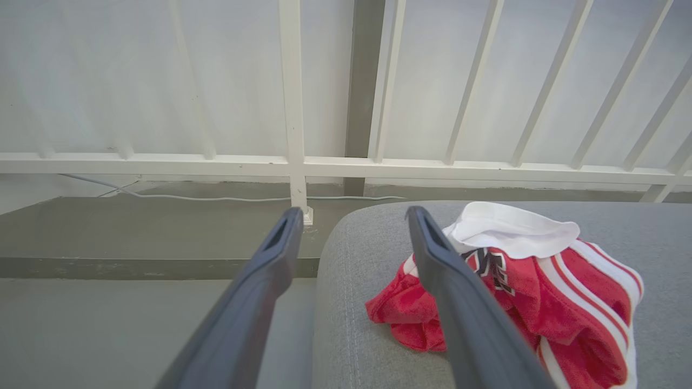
**Question:** What is the depth value of the point at (358, 276) in millimetres? Reply in plain English.
**Answer:** The distance between the lens and the point at (358, 276) is 292 millimeters.

**Question:** What distance separates the point at (65, 305) from the camera in millimetres? Reply in plain English.
**Answer:** From the viewpoint of this photo, the point at (65, 305) is 558 millimeters away.

**Question:** Let me know the depth of the point at (427, 245). (Unit: millimetres) Reply in plain English.
**Answer:** Measured from the camera, the point at (427, 245) is 84 millimeters away.

